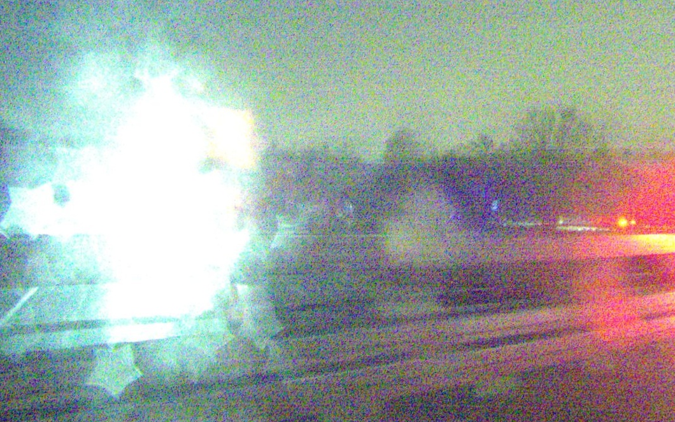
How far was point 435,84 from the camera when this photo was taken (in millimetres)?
3572

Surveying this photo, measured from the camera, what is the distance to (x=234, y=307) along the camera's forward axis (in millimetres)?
3046

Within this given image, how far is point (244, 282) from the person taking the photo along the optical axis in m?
3.08

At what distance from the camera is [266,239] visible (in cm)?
402

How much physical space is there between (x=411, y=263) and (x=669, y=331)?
2.87 m

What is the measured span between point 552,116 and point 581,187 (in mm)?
4880

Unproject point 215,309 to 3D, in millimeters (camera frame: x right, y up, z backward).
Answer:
(-579, -447, -2940)

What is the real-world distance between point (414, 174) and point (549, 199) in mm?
43960

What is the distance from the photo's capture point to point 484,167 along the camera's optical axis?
159ft

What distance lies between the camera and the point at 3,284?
7.91 ft

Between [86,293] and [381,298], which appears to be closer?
[86,293]

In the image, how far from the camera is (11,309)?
2.41m

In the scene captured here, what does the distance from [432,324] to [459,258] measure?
0.46 metres

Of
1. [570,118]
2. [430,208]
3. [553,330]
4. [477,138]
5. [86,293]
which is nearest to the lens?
[86,293]

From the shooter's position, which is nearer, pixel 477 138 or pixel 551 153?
pixel 551 153

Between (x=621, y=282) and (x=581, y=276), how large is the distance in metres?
2.93

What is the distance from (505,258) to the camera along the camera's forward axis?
4270mm

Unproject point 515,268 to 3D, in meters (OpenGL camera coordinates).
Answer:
(1.20, -0.37, -4.36)

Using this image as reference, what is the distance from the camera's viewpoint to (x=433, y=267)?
378 centimetres

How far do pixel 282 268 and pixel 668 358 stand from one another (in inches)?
192

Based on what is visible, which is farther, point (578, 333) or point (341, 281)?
point (578, 333)

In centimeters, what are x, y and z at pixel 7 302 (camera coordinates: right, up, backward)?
(-131, -35, -241)

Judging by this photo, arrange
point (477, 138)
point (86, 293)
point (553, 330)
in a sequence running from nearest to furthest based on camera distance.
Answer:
point (86, 293) < point (553, 330) < point (477, 138)
